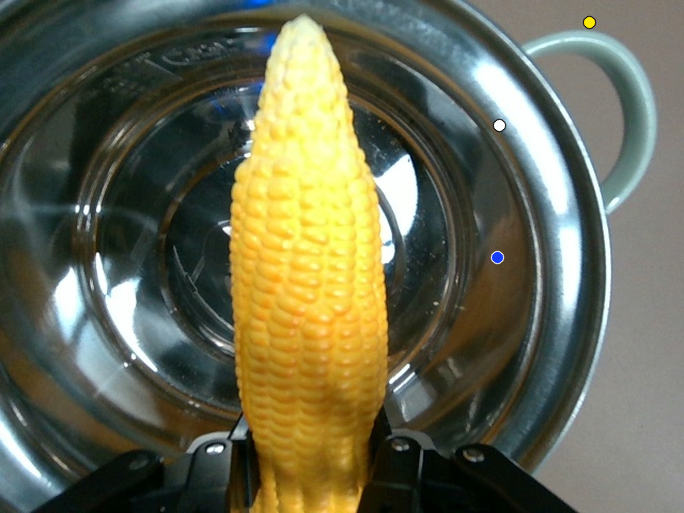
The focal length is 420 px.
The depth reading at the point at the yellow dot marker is 0.251 m.
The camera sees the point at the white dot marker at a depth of 0.133 m.
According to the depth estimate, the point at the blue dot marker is 0.172 m from the camera.
